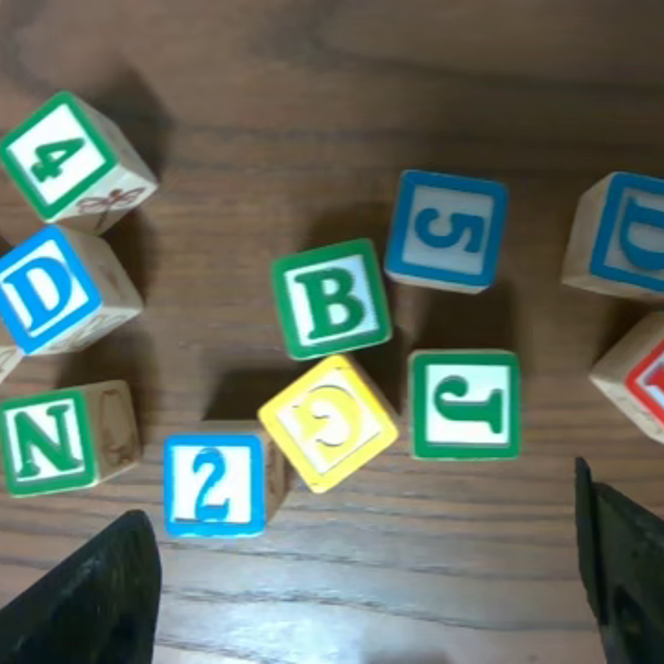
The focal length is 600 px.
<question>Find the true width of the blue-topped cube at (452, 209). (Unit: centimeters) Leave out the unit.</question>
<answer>3.1</answer>
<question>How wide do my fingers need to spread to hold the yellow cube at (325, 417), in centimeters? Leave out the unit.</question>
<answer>3.2</answer>
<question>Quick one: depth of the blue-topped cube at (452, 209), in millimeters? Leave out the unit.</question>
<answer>169</answer>
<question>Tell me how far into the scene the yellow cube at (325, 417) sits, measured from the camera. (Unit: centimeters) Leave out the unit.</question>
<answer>17.2</answer>
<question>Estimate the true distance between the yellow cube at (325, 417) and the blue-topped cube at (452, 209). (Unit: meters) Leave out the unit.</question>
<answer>0.069</answer>
